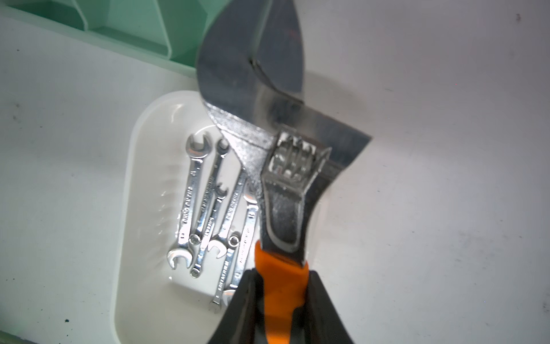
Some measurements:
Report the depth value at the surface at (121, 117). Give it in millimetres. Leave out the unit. 218
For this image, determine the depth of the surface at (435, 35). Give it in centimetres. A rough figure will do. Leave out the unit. 19
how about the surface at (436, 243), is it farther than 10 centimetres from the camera Yes
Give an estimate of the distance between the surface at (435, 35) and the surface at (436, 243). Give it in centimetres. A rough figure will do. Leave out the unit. 20
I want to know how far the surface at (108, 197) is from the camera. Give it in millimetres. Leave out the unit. 231
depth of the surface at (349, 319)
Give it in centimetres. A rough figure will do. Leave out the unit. 23
